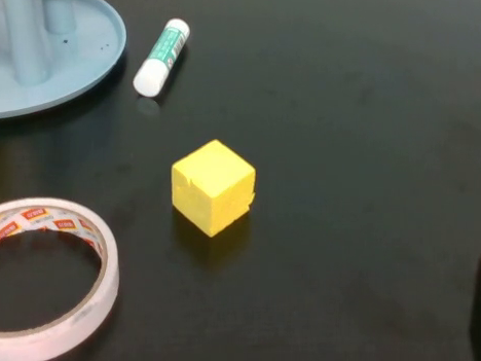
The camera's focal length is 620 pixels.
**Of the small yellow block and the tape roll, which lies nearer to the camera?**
The tape roll

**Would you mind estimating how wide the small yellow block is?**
0.051 m

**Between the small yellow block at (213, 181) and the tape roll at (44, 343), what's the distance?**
0.114 m

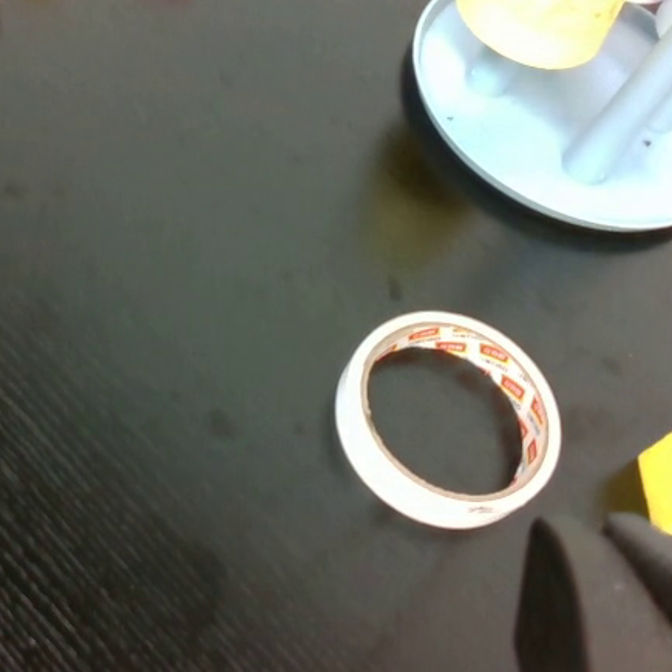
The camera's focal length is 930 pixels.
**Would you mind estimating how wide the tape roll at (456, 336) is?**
0.087 m

